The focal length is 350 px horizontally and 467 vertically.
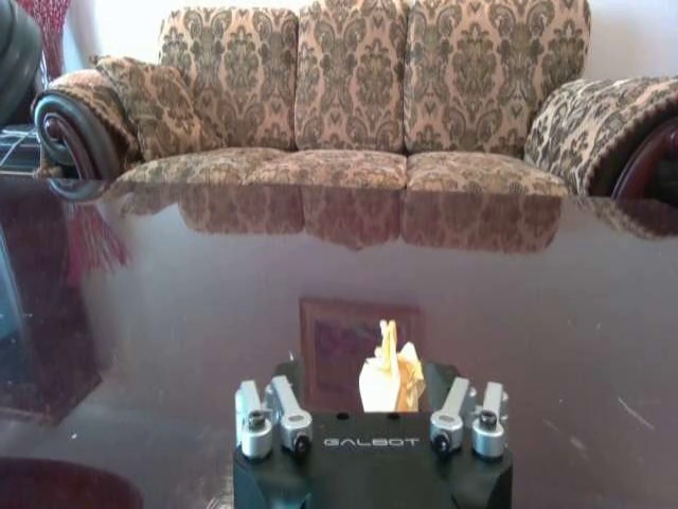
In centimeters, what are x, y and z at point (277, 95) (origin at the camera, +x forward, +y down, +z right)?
(172.0, -61.7, -33.0)

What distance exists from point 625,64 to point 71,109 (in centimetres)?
250.7

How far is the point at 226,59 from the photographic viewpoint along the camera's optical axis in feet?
5.682

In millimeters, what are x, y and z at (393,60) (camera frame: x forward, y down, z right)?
(1627, -707, 238)

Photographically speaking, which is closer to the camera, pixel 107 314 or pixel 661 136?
pixel 107 314

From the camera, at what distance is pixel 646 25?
167.9cm

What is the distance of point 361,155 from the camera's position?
1.430m

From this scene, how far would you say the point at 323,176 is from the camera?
1.137 metres

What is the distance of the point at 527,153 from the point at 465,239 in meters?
1.205

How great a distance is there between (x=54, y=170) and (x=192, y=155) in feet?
1.870

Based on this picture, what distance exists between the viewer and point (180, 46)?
5.794ft

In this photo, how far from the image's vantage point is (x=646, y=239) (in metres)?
0.519

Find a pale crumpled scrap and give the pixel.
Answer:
(390,380)

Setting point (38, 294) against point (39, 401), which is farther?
point (38, 294)

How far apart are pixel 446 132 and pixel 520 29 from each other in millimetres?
438

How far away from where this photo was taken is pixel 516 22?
1490 mm

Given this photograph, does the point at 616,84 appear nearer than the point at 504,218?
No

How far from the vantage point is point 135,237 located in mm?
551
